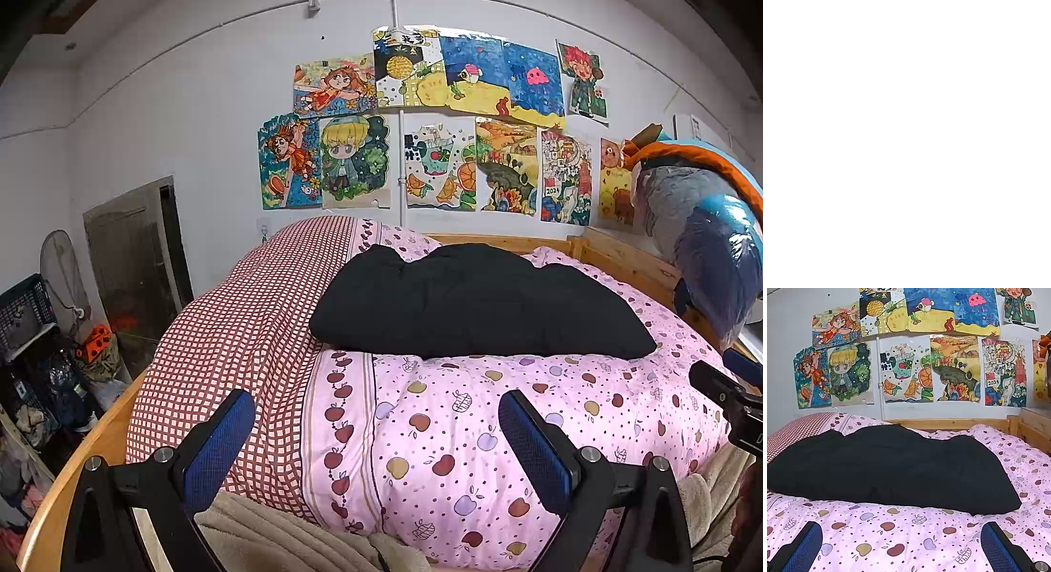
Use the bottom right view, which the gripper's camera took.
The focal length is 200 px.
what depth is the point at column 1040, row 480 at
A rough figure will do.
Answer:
39 cm
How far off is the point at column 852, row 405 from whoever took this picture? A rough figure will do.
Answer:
110 cm
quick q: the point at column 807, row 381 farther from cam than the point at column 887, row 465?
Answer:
Yes
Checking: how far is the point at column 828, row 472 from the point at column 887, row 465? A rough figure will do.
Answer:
11 cm
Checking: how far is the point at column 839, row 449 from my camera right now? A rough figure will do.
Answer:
38 cm
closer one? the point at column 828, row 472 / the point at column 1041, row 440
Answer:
The point at column 828, row 472
